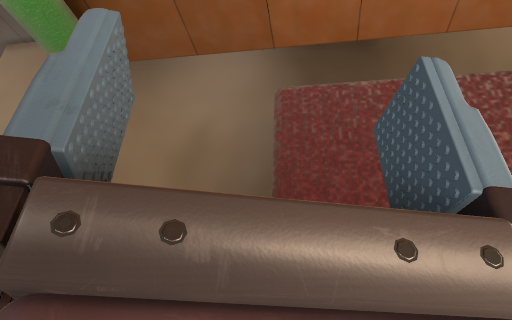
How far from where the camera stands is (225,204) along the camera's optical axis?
0.068 meters

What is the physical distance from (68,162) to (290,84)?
127.9 cm

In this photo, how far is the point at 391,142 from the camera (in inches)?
5.12

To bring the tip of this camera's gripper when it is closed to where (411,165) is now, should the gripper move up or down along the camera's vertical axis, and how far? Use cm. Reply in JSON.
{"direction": "down", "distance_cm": 3.0}

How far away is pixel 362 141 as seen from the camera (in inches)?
23.02

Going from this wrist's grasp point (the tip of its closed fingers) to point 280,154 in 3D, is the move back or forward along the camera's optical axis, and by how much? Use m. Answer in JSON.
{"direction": "forward", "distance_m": 0.472}

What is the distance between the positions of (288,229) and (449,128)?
0.062 meters

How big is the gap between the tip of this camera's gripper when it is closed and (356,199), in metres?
0.448

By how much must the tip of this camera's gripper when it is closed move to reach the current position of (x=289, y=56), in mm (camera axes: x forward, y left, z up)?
(1253, -124, 366)

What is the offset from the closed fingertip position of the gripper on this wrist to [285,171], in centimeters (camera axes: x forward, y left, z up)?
(45.5, -4.4, -4.7)

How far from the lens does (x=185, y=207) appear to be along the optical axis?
6.6 cm

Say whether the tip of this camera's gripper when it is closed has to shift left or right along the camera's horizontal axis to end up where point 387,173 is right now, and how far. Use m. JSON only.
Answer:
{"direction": "right", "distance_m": 0.044}

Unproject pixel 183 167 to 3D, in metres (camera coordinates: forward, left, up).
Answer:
(1.232, 0.246, -0.025)

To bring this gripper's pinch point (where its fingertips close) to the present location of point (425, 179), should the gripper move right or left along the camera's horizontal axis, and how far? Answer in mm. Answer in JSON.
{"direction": "right", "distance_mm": 47}

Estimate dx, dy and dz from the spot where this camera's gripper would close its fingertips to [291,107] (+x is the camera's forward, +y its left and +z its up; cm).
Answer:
(51.1, -5.9, 6.4)

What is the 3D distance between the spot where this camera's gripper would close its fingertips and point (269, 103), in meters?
1.181

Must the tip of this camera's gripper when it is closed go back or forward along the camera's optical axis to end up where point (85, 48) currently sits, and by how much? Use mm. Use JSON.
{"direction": "back", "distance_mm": 33}

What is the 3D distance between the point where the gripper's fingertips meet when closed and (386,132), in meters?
0.049

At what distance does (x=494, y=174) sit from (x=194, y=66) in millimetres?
1433

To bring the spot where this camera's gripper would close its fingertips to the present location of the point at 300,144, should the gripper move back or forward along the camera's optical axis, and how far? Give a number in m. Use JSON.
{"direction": "forward", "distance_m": 0.473}
